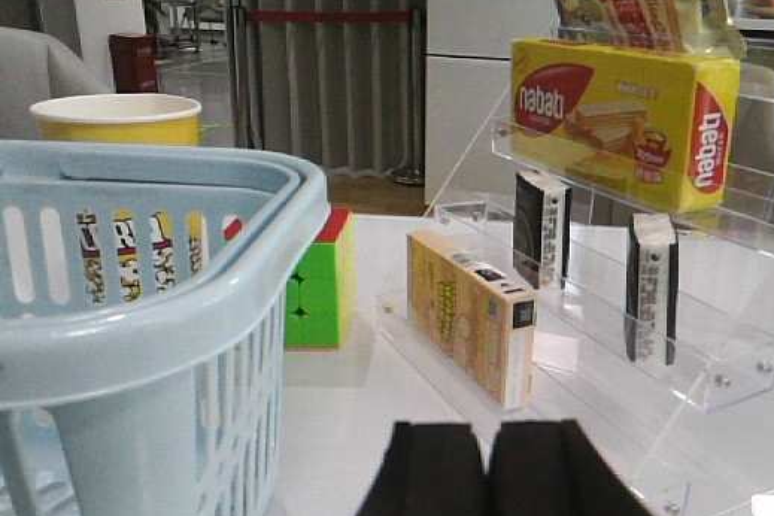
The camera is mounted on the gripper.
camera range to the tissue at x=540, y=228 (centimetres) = 50
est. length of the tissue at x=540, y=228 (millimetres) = 79
